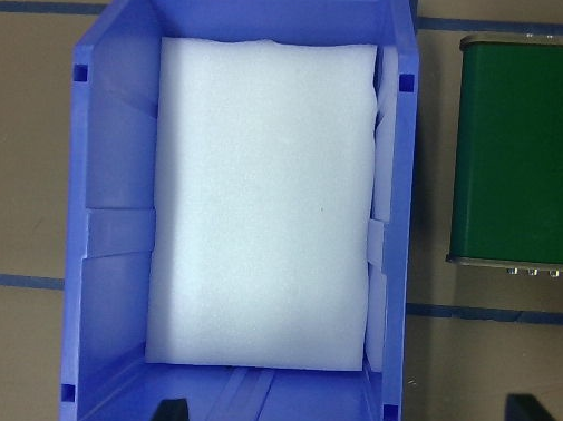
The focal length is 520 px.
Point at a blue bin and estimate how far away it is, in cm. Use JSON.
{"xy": [251, 411], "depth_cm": 32.9}
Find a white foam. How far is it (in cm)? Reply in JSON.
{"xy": [267, 142], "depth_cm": 39.3}
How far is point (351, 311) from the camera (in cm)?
38.9
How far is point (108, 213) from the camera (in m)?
0.32
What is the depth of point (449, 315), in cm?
41.9
